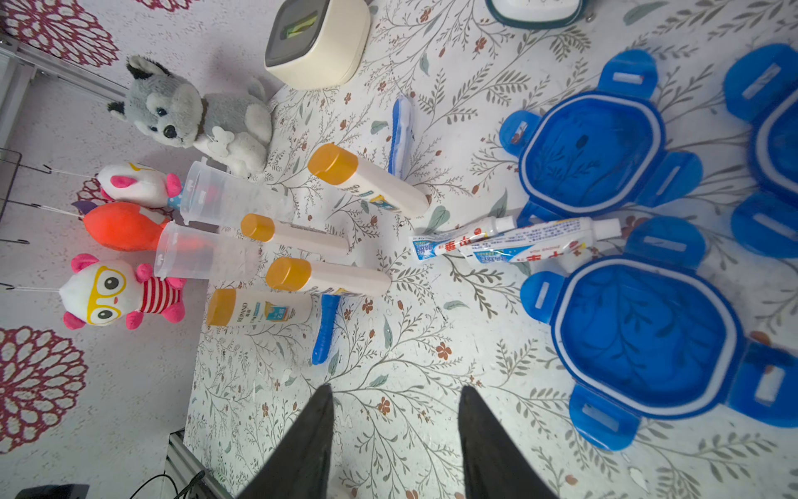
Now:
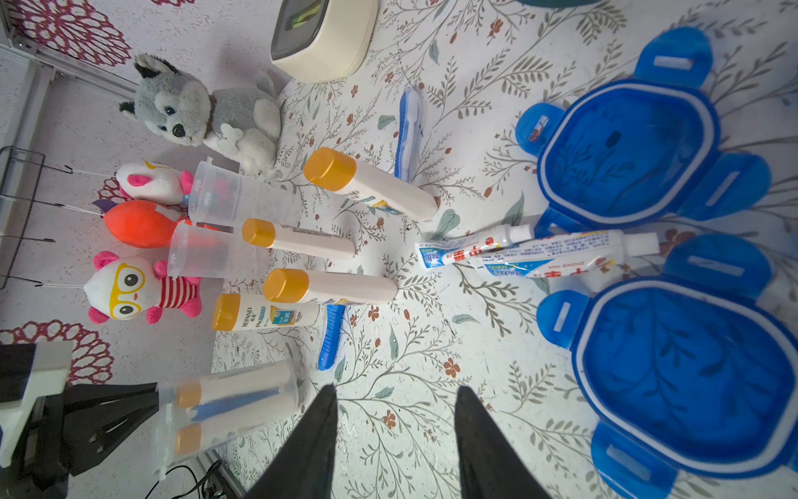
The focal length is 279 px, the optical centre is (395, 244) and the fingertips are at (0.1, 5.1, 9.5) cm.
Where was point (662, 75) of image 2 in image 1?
[620, 88]
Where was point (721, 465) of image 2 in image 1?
[674, 408]
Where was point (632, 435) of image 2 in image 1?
[603, 392]
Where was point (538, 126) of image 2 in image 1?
[519, 130]
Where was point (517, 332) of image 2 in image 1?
[503, 313]
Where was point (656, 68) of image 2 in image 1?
[614, 82]
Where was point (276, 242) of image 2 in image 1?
[275, 236]
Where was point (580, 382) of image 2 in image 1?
[559, 352]
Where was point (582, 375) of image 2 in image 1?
[560, 345]
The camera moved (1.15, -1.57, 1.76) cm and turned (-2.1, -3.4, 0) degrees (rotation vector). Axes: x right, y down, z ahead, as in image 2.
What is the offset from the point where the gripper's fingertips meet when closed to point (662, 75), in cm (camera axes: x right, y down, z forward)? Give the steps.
Same point in image 1: (620, 88)
Lens distortion: small
Corrected for the turn = (620, 88) rotated by (2.1, 3.4, 0) degrees = (654, 66)
Shift in y = 66 - 75 = -9 px, too small to triangulate
Depth ≈ 16.0 cm
Right of the camera ≈ 15.4 cm
Down from the camera ≈ -9.0 cm
From the fingertips = (right, down, depth) - fingertips = (15.4, -9.0, 16.0) - (0.1, 5.1, 9.5) = (15.3, -14.1, 6.5) cm
If I closed now, would that point be between the fingertips? no
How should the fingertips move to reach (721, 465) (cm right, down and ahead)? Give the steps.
Same point in image 1: (674, 408)
Lens distortion: small
Corrected for the turn = (674, 408) rotated by (2.1, 3.4, 0) degrees = (703, 404)
Shift in y = 404 - 465 = -61 px
Pixels from centre = 404 - 244 = 160 px
Depth = (focal length × move down - pixels from centre × move ahead) / shift = (279 × (-1.57) - 160 × 1.76) / (-61) = (-438.03 - 281.6) / (-61) = -719.63 / (-61) = 11.8 cm
Right of the camera ≈ 13.8 cm
Down from the camera ≈ 8.8 cm
From the fingertips = (right, down, depth) - fingertips = (13.8, 8.8, 11.8) - (0.1, 5.1, 9.5) = (13.7, 3.7, 2.3) cm
If I closed now, would that point be between the fingertips? no
